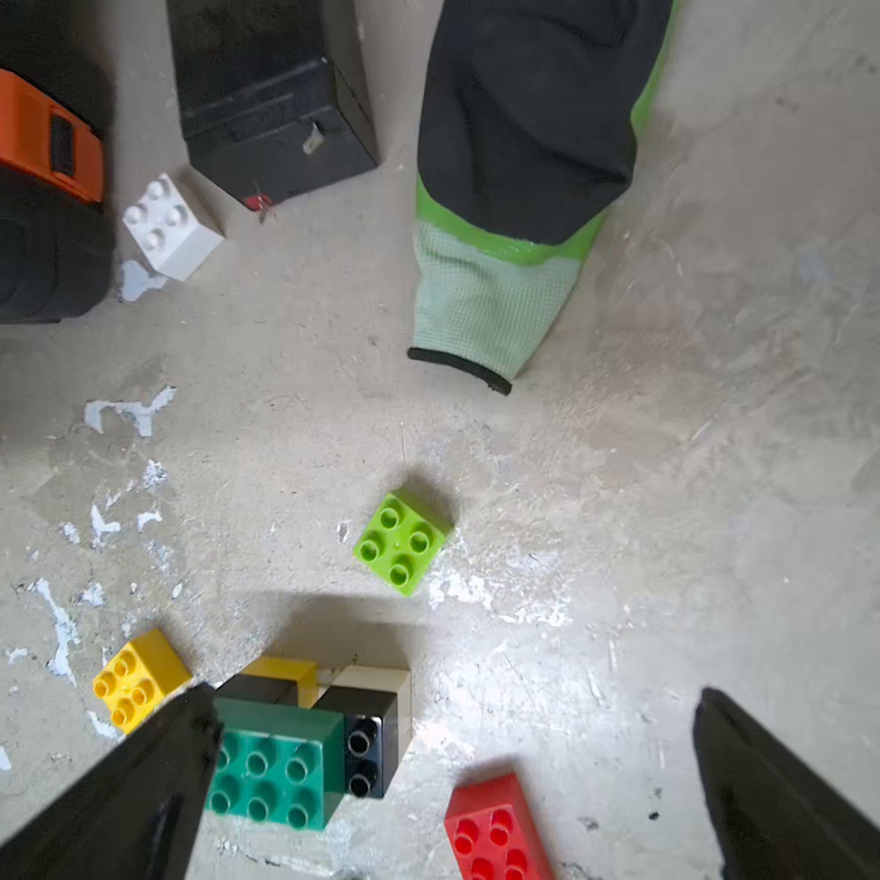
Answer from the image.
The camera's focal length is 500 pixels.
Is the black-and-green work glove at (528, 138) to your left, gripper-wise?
No.
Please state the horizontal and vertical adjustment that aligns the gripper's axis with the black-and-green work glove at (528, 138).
Move 32 millimeters to the right and 99 millimeters up.
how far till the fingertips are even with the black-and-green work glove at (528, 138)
Looks like 169 millimeters.
